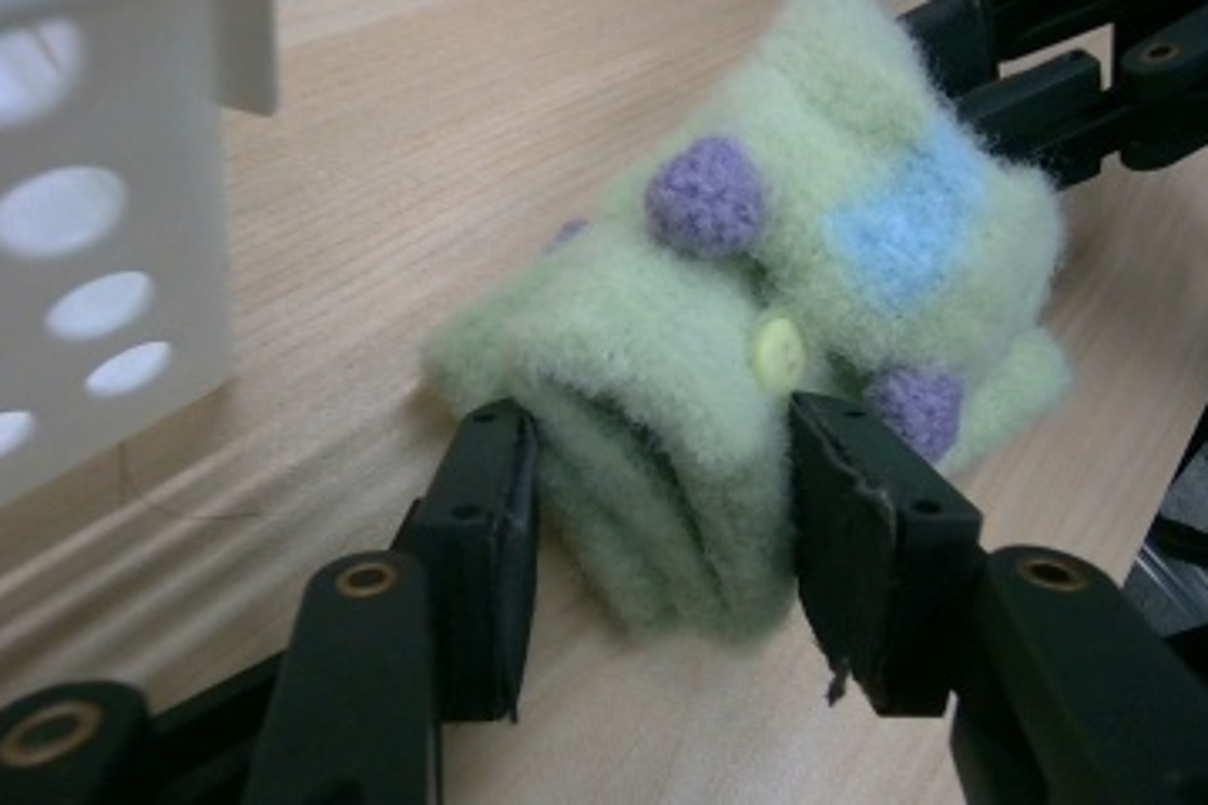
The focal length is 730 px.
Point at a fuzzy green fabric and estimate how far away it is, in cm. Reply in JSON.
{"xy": [857, 226], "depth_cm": 11.1}
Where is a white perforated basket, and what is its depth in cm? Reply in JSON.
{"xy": [62, 246], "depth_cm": 5.7}
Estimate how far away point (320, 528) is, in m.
0.10
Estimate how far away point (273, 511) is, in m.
0.10
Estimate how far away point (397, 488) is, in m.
0.11
